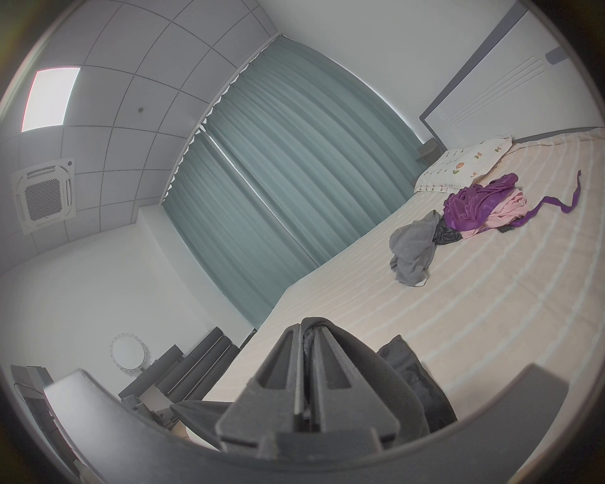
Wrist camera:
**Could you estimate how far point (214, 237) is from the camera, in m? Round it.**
2.20 m, roughly.

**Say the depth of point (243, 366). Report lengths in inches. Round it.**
28 in from the camera.

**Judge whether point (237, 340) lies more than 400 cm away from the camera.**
nope

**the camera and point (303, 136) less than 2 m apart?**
yep

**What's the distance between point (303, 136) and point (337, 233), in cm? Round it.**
Best guess: 108 cm.

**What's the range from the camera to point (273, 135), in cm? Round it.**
158 cm from the camera.

